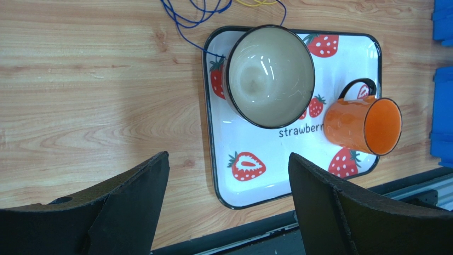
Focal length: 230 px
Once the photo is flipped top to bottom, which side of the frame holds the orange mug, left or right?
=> right
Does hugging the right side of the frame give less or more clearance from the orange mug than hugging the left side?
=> less
